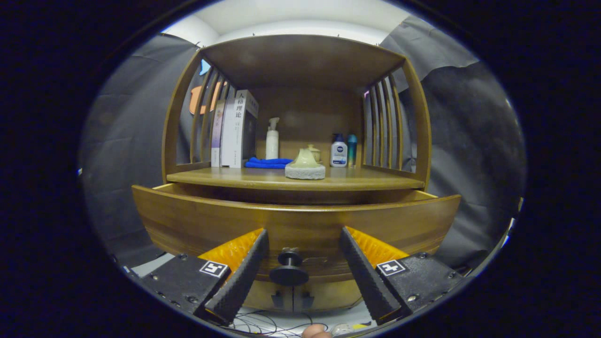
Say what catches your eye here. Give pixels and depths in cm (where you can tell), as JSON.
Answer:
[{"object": "folded blue cloth", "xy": [267, 163], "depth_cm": 42.0}, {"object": "countertop stand upright books", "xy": [237, 131], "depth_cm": 38.4}, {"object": "white spray bottle", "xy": [272, 138], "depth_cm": 51.2}, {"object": "dark round knob", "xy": [288, 268]}]

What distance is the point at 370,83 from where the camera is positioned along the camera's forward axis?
425 millimetres

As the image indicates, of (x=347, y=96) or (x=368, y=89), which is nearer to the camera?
(x=368, y=89)

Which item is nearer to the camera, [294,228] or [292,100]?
[294,228]

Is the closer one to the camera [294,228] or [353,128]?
[294,228]

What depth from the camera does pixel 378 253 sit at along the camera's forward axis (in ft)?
0.29

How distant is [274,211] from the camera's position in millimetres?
141

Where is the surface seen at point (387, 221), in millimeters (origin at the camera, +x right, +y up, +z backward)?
(96, -67, -147)

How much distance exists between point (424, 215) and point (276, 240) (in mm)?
195

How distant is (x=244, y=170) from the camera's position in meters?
0.36

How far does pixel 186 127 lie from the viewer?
754 millimetres

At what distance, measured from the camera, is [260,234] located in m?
0.13

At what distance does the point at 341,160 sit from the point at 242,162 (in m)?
0.34

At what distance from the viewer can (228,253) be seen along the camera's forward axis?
89mm

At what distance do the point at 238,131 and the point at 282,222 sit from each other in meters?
0.35

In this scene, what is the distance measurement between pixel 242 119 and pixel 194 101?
31.70 inches

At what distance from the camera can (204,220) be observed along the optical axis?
14.0 centimetres

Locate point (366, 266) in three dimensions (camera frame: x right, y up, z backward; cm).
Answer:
(4.1, -7.2, -7.4)
